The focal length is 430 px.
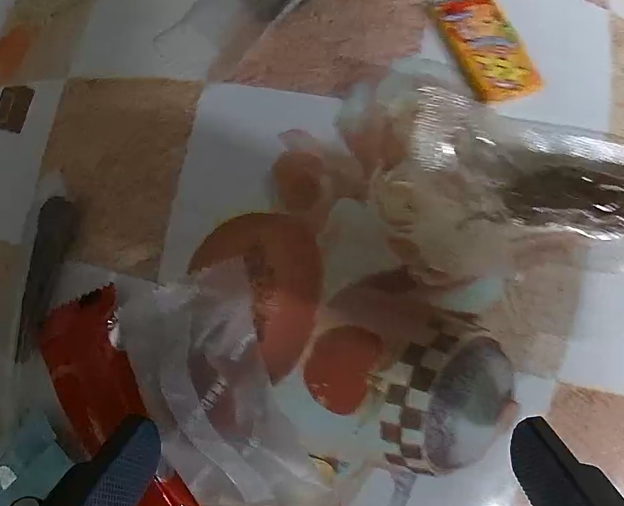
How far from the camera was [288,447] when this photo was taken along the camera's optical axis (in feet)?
0.430

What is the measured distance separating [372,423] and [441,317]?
40 mm

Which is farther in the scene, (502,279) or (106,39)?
(106,39)

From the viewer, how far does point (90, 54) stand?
146 mm

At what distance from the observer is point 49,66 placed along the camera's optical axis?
0.491 ft

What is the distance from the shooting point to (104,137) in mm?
143

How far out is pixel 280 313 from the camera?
0.132 metres

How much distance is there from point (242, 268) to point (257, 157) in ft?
0.117

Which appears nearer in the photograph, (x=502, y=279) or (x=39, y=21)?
(x=502, y=279)

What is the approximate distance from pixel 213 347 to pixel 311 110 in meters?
0.082

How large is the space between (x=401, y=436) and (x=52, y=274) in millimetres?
144

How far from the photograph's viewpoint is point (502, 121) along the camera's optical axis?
0.122 metres

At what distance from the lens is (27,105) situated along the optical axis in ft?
0.496

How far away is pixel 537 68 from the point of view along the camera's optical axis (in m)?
0.120

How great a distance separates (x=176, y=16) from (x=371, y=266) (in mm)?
118

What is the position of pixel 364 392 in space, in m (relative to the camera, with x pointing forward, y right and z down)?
(0.128, 0.016, 0.044)

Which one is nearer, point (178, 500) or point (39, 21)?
point (178, 500)

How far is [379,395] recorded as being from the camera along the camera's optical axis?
5.02 inches

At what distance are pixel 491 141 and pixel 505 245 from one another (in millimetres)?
33

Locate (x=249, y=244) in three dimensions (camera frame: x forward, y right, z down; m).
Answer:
(0.134, -0.020, -0.003)

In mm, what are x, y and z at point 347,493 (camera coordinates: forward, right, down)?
(128, 12, 82)
